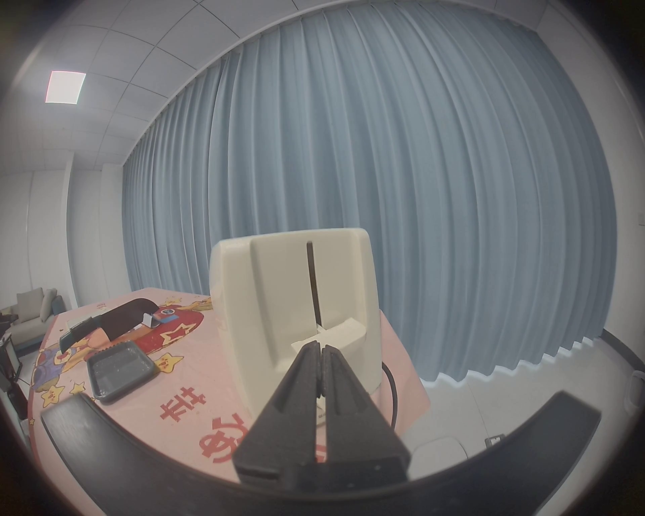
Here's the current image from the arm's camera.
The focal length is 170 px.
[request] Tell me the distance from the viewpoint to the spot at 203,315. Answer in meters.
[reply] 0.372 metres
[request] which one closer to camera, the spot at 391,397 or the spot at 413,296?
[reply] the spot at 391,397
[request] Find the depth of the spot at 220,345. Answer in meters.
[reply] 0.241 metres
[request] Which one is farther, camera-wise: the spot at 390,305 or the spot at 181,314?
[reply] the spot at 390,305
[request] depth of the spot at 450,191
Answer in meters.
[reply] 0.710 metres
